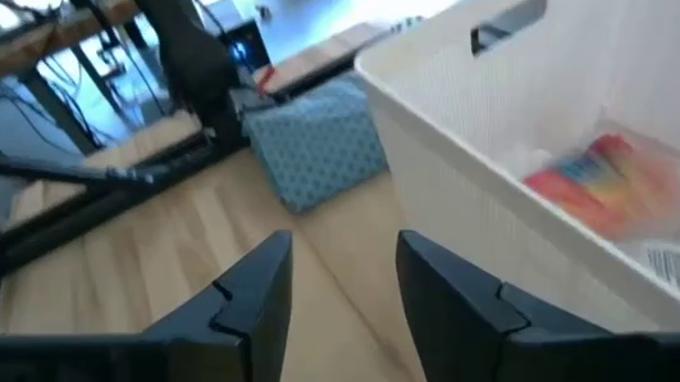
Q1. How far is the surface at (41, 23) to the surface at (465, 226)?
(1) 1.625 m (2) 0.840 m
A1. 1

Q2. What's the z-distance of the surface at (465, 226) from the camera?
(1) 0.264 m (2) 0.161 m
A2. 1

Q3. Out of the surface at (41, 23) and the surface at (206, 326), which is closer in?
(1) the surface at (41, 23) (2) the surface at (206, 326)
A3. 2

Q4. What distance separates the surface at (35, 24) from the camera?
(1) 0.635 m (2) 2.784 m (3) 1.330 m
A4. 3

Q5. Is the camera closer to the surface at (477, 8) than to the surface at (355, 203)?
(1) Yes (2) No
A5. 1

Q6. Under 0.8 m from the camera, the surface at (667, 176)?
(1) Yes (2) No
A6. 1

Q7. Find the real distance, not the image one, between the surface at (667, 176) and the surface at (35, 24).
(1) 16.647 m (2) 7.808 m (3) 3.662 m (4) 1.718 m
A7. 4

